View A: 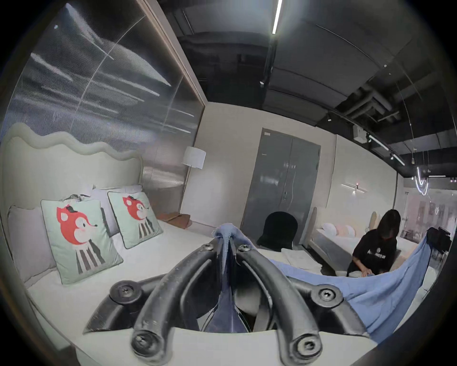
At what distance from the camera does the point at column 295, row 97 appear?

~194 cm

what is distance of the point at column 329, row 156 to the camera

~257 cm

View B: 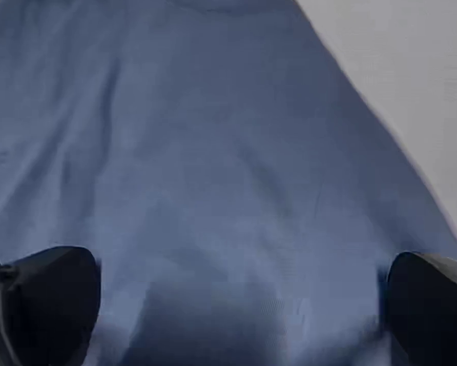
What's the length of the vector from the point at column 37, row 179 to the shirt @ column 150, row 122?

~6 cm

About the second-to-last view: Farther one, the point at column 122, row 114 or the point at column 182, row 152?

the point at column 182, row 152

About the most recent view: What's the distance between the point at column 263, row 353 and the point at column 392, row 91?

~14 cm

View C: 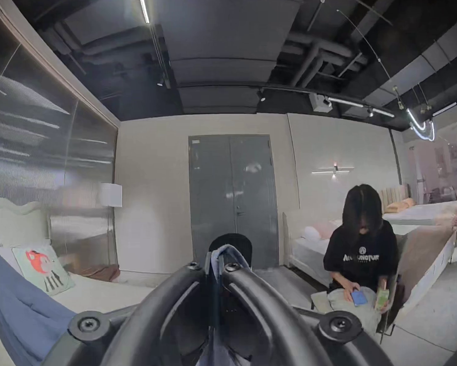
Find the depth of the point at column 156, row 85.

~295 cm

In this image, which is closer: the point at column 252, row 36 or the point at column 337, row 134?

the point at column 252, row 36

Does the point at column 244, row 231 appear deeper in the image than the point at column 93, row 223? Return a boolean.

true

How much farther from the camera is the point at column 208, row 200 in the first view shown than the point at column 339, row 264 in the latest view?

191 cm

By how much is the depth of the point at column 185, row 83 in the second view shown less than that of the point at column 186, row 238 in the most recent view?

249 cm

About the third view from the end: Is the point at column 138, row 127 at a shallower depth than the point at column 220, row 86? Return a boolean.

true

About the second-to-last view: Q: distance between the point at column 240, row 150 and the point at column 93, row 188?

~7 cm

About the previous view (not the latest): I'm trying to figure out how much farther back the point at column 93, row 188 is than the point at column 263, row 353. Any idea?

~3 cm

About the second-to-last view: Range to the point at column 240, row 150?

~13 cm

